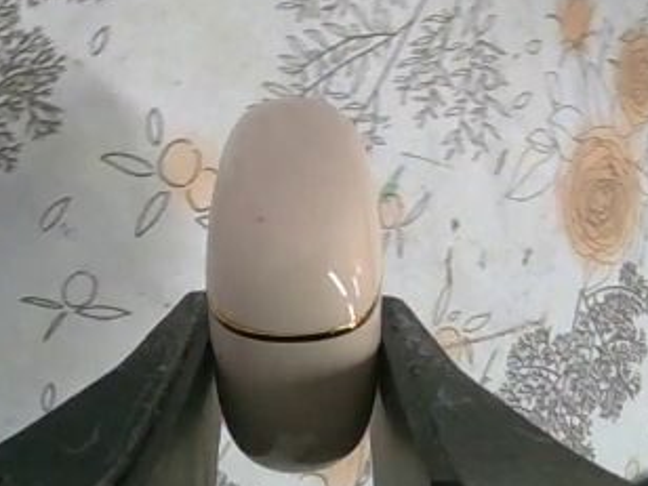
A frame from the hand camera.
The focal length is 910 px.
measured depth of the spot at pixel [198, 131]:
7.1 inches.
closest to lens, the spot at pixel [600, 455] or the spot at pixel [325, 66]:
The spot at pixel [325, 66].
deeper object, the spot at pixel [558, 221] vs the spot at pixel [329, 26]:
The spot at pixel [558, 221].
